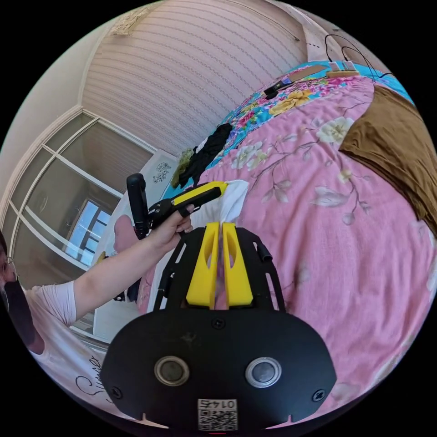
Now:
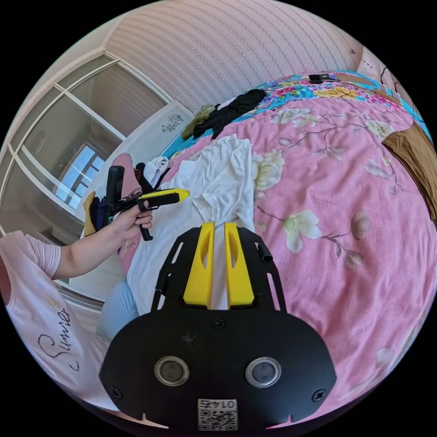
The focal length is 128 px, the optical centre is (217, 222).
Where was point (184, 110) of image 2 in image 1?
[169, 157]
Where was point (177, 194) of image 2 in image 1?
moved
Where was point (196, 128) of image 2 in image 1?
[180, 177]
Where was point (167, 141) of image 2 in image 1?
[161, 191]
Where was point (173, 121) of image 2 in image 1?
[162, 171]
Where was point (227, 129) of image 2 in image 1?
[202, 177]
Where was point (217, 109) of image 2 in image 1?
[195, 152]
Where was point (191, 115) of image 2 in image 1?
[176, 161]
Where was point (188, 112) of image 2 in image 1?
[174, 158]
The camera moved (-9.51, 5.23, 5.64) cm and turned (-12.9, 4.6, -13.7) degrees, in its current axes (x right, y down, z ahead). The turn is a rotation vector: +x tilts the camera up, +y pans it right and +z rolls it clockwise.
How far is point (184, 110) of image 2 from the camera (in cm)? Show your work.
In image 1: (169, 157)
Lens distortion: too large to triangulate
Estimated depth: about 133.3 cm
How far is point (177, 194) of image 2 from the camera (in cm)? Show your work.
In image 1: it moved, so can't triangulate
Estimated depth: about 24.6 cm
